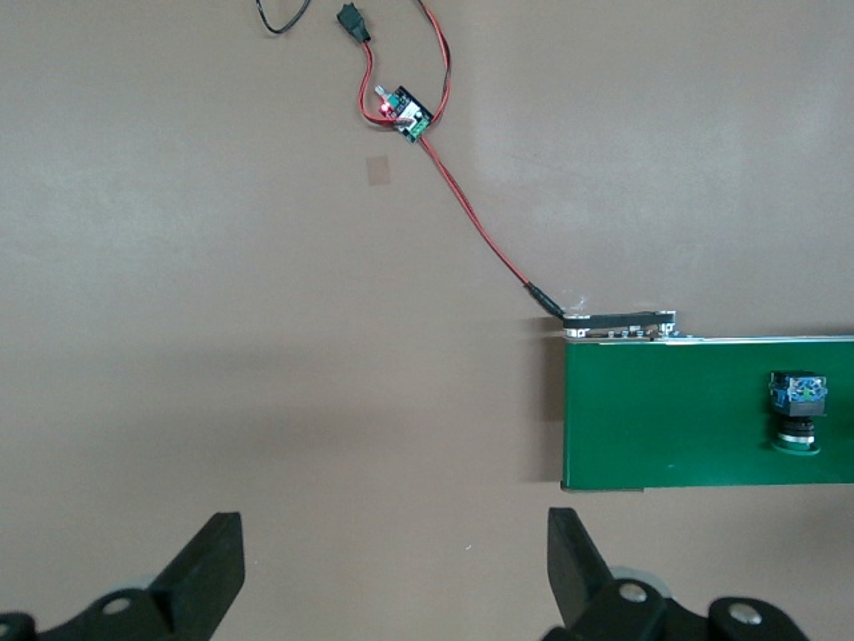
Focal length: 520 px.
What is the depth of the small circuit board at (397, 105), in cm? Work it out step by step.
True span ≈ 6.5 cm
Endpoints: (378, 87), (423, 130)
Span in the image = sqrt((423 - 378)^2 + (130 - 87)^2) = 62 px
Depth = focal length * true span / span in the image = 520 * 6.5 / 62 = 54.5 cm
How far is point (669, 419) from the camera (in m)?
0.508
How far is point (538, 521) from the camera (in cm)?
59.7
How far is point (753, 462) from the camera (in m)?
0.512
